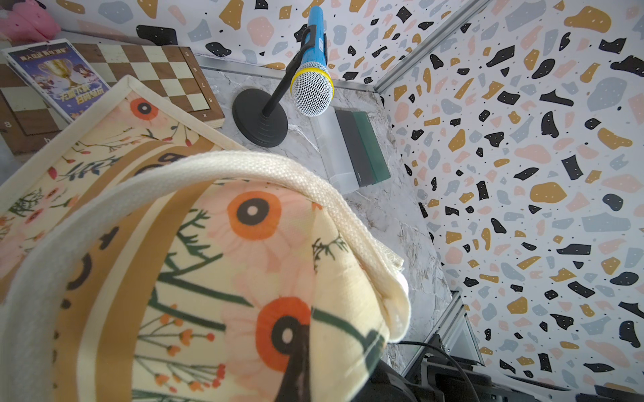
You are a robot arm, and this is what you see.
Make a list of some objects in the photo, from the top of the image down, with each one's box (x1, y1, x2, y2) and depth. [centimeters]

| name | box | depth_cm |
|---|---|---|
| blue microphone | [290, 6, 334, 117] | 26.3 |
| black microphone stand | [232, 25, 317, 147] | 44.0 |

